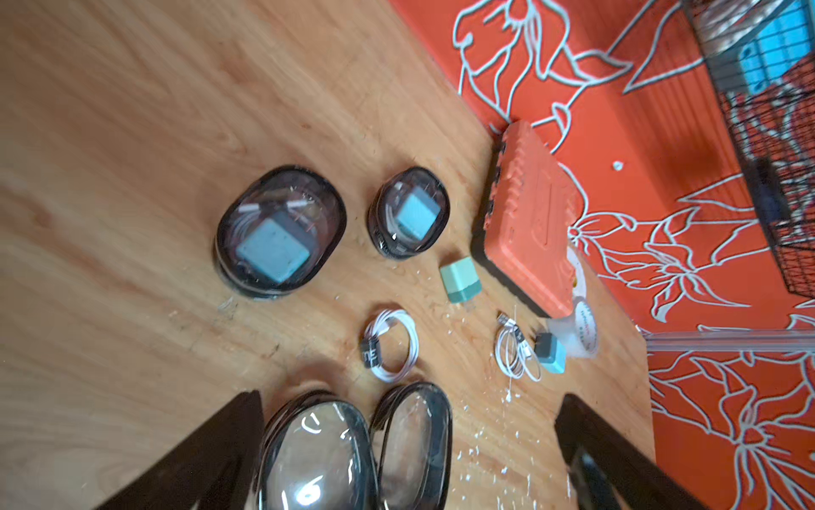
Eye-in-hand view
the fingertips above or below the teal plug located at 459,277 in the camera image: Below
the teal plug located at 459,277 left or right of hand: Right
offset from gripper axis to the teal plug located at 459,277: 5.6 cm to the right, then 9.4 cm down
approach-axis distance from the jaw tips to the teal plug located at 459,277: 22.4 cm
